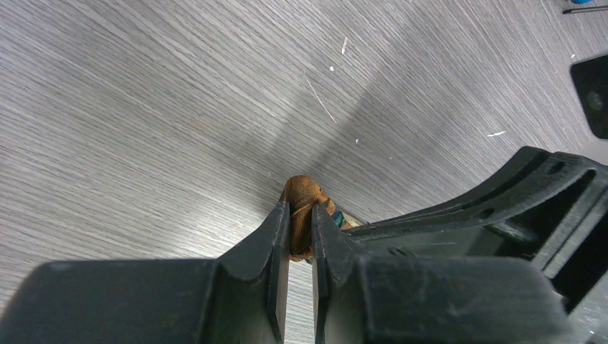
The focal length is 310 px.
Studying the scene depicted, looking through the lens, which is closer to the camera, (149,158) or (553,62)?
(149,158)

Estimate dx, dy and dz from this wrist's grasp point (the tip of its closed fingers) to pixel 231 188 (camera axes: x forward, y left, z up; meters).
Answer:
(0.050, 0.044, 0.009)

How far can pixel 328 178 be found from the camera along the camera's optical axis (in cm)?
22.8

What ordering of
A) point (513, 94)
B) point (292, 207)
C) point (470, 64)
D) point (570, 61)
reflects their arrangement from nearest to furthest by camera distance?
point (292, 207)
point (470, 64)
point (513, 94)
point (570, 61)

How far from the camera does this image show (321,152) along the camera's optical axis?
221 mm

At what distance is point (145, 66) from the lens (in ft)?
0.537

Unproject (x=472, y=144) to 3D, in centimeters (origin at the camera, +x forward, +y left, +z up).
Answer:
(28.4, -15.6, 2.7)

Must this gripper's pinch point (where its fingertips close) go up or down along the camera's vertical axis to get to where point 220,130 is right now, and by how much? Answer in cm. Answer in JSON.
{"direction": "up", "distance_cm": 4.5}

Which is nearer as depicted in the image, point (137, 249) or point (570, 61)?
point (137, 249)

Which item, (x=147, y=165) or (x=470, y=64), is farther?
(x=470, y=64)

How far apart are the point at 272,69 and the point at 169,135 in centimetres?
7.3

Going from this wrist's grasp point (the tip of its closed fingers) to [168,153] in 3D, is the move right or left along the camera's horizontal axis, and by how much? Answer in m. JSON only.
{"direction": "left", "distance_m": 0.076}

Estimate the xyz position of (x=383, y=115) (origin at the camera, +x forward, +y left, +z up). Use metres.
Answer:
(0.235, -0.061, 0.045)

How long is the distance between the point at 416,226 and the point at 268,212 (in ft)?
0.336

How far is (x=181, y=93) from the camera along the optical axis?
17.4 cm

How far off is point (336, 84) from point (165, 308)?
0.200 meters

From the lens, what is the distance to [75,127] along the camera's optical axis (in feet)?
0.516

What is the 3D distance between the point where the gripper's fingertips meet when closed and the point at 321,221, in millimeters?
35

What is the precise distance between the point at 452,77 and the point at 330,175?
134 mm

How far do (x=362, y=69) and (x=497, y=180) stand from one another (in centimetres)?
11.4

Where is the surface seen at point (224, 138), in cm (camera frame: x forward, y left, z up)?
(19.0, 4.8, 2.2)

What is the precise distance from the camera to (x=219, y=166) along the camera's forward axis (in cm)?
19.3

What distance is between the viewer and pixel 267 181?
20.9cm

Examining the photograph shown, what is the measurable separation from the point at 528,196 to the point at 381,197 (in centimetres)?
13.2

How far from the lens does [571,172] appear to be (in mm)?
117

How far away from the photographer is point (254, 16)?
18.0cm

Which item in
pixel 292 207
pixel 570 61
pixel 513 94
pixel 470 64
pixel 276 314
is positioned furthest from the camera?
pixel 570 61
